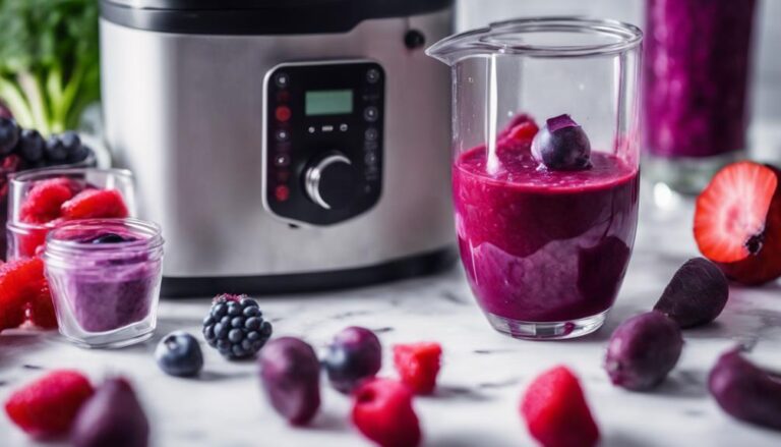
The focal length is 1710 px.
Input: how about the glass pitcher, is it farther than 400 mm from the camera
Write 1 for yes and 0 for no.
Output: 1
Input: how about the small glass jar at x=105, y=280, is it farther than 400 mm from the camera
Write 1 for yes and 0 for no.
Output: 1
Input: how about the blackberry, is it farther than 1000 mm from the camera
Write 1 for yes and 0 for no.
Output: 0
